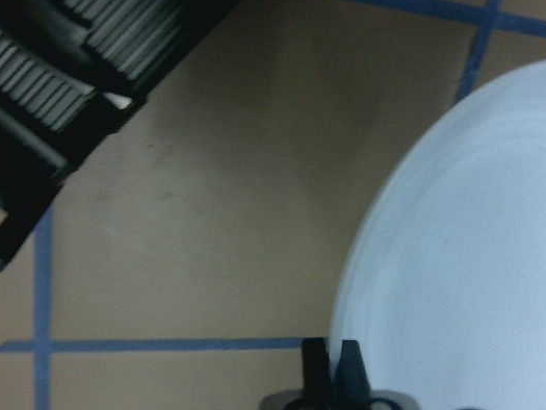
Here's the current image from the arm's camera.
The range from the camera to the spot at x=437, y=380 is 0.189 m.
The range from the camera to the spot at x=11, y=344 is 0.326 m.
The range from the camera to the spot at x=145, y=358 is 0.350 m.
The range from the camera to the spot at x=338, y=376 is 0.140 m.
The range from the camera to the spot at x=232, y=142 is 0.295 m.
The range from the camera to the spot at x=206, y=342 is 0.351 m.
